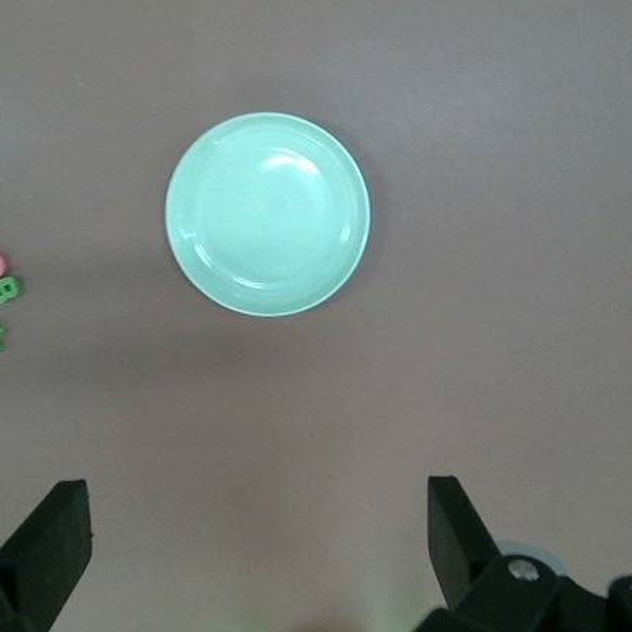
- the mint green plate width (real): 20 cm
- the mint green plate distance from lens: 58 cm
